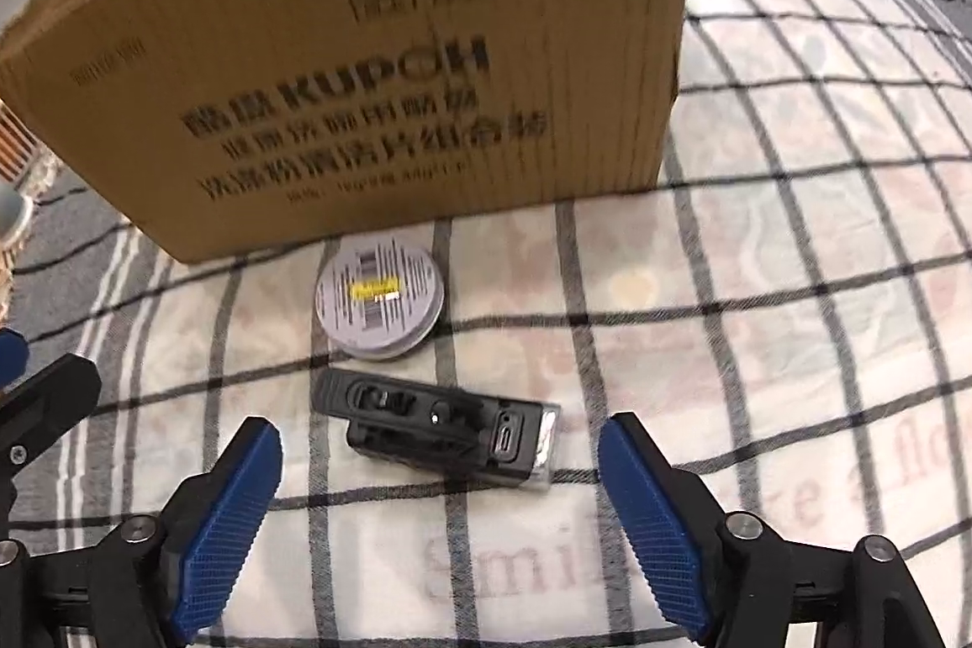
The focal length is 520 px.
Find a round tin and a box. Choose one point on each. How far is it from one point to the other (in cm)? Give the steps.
Round tin: at (380, 303), depth ≈ 19.1 cm
Box: at (397, 43), depth ≈ 13.3 cm
Gap in the image plane ≈ 7.5 cm
Depth gap = 19.1 - 13.3 = 5.8 cm
Total distance = √(gap in the image plane² + depth gap²) = √(7.5² + 5.8²) = 9.5 cm
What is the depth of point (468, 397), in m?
0.16
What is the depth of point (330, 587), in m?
0.16
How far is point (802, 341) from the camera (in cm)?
16.2
